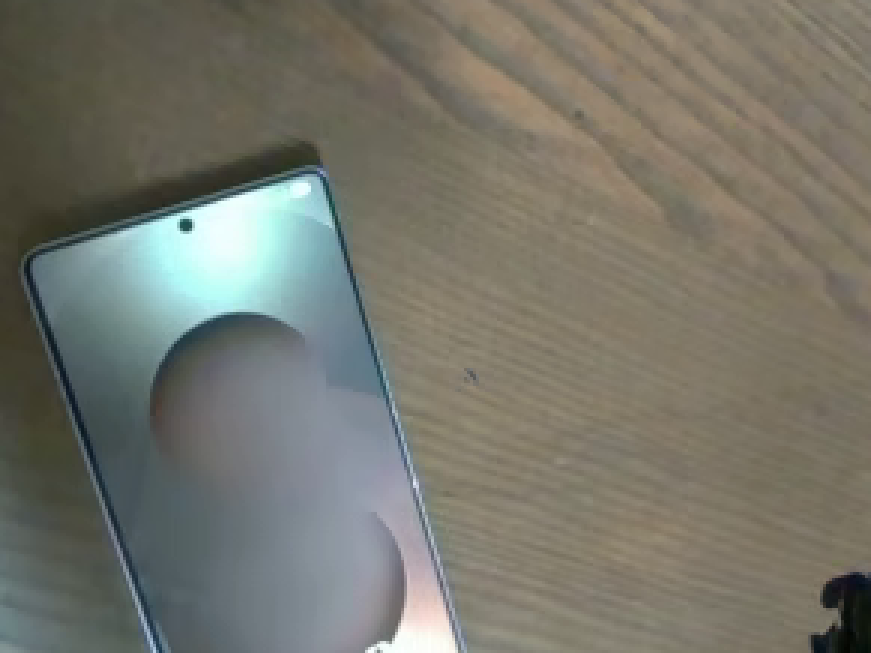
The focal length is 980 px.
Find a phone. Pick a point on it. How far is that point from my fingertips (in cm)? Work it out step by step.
Where the fingertips would meet: at (399, 630), depth ≈ 9.5 cm
Phone: at (199, 301), depth ≈ 23.4 cm
Ahead = object depth − fingertip depth = 23.4 − 9.5 = 13.9 cm
Right of the fingertips ≈ -4.9 cm
Down from the fingertips ≈ -3.0 cm
Total distance = √(ahead² + right² + down²) = √(13.9² + (-4.9)² + (-3.0)²) = 15.0 cm
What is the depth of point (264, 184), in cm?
24.0
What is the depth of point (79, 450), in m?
0.231
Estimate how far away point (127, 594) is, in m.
0.237
